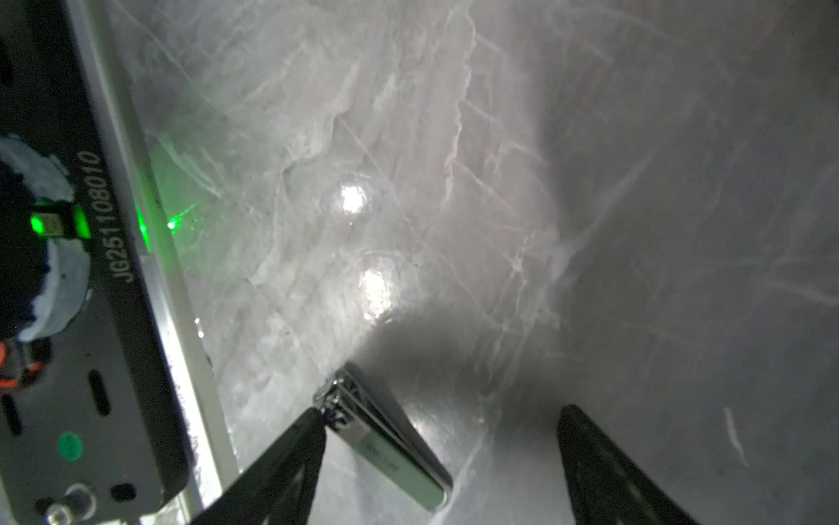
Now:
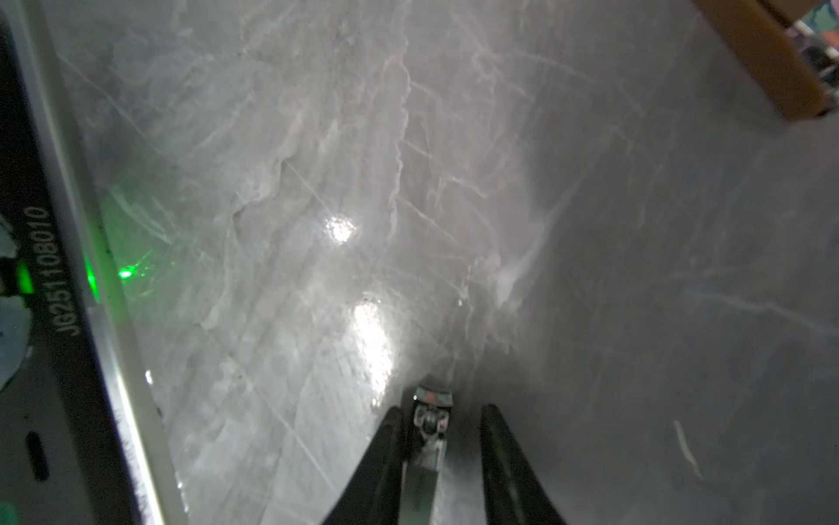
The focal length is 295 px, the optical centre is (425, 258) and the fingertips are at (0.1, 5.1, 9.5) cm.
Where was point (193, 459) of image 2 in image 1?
[241, 407]
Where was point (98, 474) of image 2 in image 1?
[154, 416]
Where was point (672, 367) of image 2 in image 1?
[729, 354]
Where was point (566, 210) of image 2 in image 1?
[635, 185]
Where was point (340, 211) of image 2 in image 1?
[393, 173]
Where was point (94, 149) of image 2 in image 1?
[142, 95]
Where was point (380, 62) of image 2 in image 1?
[444, 13]
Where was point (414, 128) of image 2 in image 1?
[476, 88]
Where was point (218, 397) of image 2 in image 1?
[266, 350]
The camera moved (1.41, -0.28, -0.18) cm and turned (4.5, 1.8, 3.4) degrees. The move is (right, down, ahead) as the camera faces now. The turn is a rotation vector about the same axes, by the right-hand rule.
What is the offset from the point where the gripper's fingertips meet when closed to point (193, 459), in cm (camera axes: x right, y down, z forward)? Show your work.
Same point in image 1: (241, 407)
Lens distortion: small
Corrected for the turn = (241, 407) rotated by (-4.5, -1.8, -3.4) degrees = (229, 453)
Parallax in x = 229 - 193 = 36 px
Pixels from centre = 229 - 425 = -196 px
Depth = (focal length · move right - pixels from centre · move ahead) / parallax = (295 · 1.41 - (-196) · (-0.18)) / 36 = (415.95 - 35.28) / 36 = 380.67 / 36 = 10.6 cm
Right of the camera ≈ -8.4 cm
Down from the camera ≈ 6.8 cm
From the fingertips = (right, down, depth) - fingertips = (-8.4, 6.8, 10.6) - (0.1, 5.1, 9.5) = (-8.5, 1.7, 1.1) cm
Between the fingers? no
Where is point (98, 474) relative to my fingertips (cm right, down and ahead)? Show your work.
Same point in image 1: (154, 416)
Lens distortion: small
Corrected for the turn = (154, 416) rotated by (-4.5, -1.8, -3.4) degrees = (133, 471)
Parallax in x = 133 - 98 = 35 px
Pixels from centre = 133 - 425 = -292 px
Depth = (focal length · move right - pixels from centre · move ahead) / parallax = (295 · 1.41 - (-292) · (-0.18)) / 35 = (415.95 - 52.56) / 35 = 363.39 / 35 = 10.4 cm
Right of the camera ≈ -11.6 cm
Down from the camera ≈ 7.1 cm
From the fingertips = (right, down, depth) - fingertips = (-11.6, 7.1, 10.4) - (0.1, 5.1, 9.5) = (-11.7, 2.0, 0.9) cm
Between the fingers? no
